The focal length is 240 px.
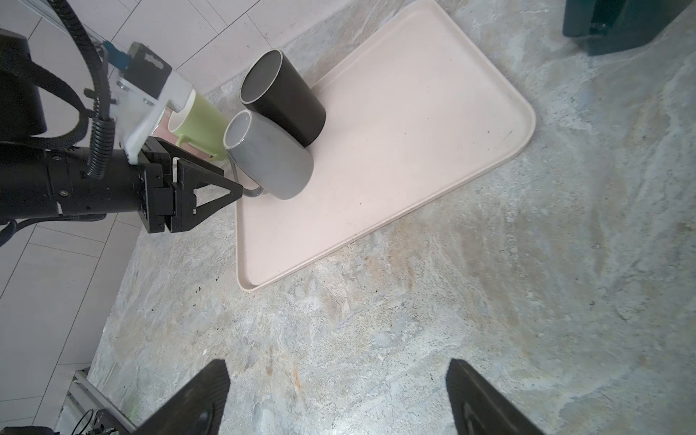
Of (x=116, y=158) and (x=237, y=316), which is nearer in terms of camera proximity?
(x=116, y=158)

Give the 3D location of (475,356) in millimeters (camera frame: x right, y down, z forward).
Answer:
(112, 90, 193)

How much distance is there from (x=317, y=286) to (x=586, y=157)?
27.0 centimetres

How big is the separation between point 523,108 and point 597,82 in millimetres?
54

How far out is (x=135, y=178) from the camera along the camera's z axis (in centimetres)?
22.8

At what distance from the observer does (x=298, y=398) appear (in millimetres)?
263

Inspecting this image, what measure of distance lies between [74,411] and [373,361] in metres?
0.724

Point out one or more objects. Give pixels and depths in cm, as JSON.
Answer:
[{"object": "taller black ceramic mug", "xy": [286, 98], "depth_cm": 31.5}]

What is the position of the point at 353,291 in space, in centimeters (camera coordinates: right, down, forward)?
(2.1, 5.8, 26.6)

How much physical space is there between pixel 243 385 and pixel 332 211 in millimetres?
234

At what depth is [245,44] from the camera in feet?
1.899

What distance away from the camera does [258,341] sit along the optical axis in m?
0.317

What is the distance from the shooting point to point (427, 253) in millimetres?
237

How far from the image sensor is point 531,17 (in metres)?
0.251

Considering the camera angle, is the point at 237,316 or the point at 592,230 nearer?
the point at 592,230

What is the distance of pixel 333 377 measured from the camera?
250 mm

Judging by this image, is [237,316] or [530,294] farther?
[237,316]

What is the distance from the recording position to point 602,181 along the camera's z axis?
184 millimetres
